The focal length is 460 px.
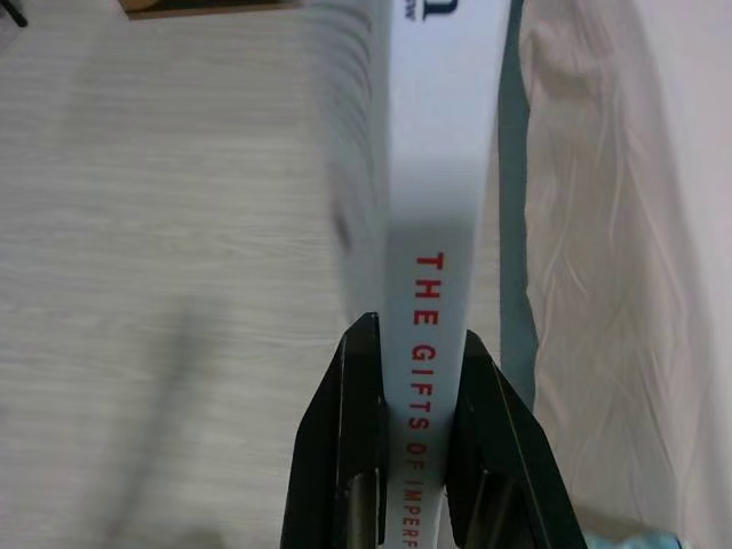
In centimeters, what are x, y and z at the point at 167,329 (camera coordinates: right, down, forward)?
(-35.6, 10.2, 83.1)

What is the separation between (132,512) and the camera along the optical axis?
2.497 ft

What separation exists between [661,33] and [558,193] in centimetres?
16.9

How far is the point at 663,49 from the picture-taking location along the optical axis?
16.43 inches

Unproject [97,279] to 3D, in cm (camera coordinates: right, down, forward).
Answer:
(-50.3, 1.2, 86.6)

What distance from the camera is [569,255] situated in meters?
0.471

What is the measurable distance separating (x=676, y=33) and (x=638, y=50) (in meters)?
0.042

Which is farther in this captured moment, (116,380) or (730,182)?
(116,380)

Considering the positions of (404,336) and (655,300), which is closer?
(404,336)

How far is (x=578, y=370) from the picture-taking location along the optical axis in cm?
43.4

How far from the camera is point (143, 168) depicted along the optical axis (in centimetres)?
94.0

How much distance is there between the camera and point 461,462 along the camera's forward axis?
7.2 cm

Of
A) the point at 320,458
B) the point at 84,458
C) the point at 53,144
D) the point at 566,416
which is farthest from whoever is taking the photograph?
the point at 53,144

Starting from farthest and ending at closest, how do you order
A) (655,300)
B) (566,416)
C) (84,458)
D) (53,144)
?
(53,144), (84,458), (566,416), (655,300)

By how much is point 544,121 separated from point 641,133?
0.565 feet

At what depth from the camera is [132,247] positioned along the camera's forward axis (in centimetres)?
88.2

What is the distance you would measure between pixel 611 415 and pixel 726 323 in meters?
0.115

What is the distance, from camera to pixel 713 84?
1.306 ft

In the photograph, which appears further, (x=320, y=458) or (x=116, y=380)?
(x=116, y=380)

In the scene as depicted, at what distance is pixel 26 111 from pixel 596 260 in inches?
46.09

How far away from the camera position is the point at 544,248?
0.531 meters

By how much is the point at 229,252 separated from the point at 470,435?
0.845 m

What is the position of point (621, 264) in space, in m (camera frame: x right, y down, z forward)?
(0.212, -0.007, 0.384)
